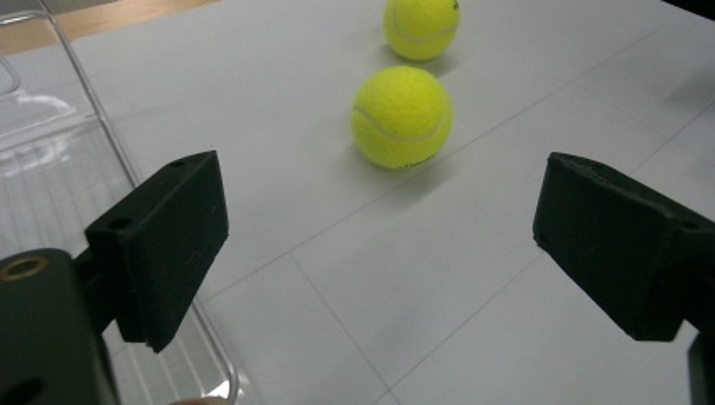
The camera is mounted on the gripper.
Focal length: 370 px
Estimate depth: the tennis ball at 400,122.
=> Close to 21.3 cm.
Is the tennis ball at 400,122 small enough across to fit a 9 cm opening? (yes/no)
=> Yes
